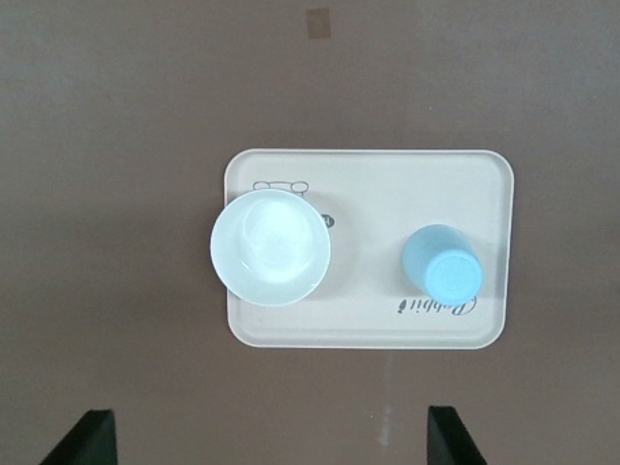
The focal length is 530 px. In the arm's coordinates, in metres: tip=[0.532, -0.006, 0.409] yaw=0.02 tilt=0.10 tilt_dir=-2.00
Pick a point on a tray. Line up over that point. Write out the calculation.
Tray: pixel (374, 197)
Where the gripper would land: (313, 213)
Offset right in the picture ≈ 0.064 m
Offset up in the picture ≈ 0.010 m
Picture right, in the arm's axes = (cos(yaw), sin(yaw)) = (cos(0.02), sin(0.02)) = (1.000, 0.020)
Picture up, in the arm's axes = (-sin(yaw), cos(yaw)) = (-0.020, 1.000)
Move = offset right × picture right + offset up × picture up = 0.064 × (1.000, 0.020) + 0.010 × (-0.020, 1.000) = (0.064, 0.011) m
Goal = tip + move = (0.532, -0.006) + (0.064, 0.011) = (0.596, 0.005) m
Length of the move = √(0.064² + 0.011²) = 0.065 m
Lined up already (within 0.02 m)? 0.065 ≥ 0.02, so no
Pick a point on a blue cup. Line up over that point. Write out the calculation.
Blue cup: pixel (441, 263)
Where the gripper would land: (313, 213)
Offset right in the picture ≈ 0.119 m
Offset up in the picture ≈ -0.040 m
Picture right, in the arm's axes = (cos(yaw), sin(yaw)) = (cos(0.02), sin(0.02)) = (1.000, 0.020)
Picture up, in the arm's axes = (-sin(yaw), cos(yaw)) = (-0.020, 1.000)
Move = offset right × picture right + offset up × picture up = 0.119 × (1.000, 0.020) + (-0.040) × (-0.020, 1.000) = (0.120, -0.038) m
Goal = tip + move = (0.532, -0.006) + (0.120, -0.038) = (0.652, -0.044) m
Length of the move = √(0.120² + (-0.038)²) = 0.126 m
Lined up already (within 0.02 m)? 0.126 ≥ 0.02, so no
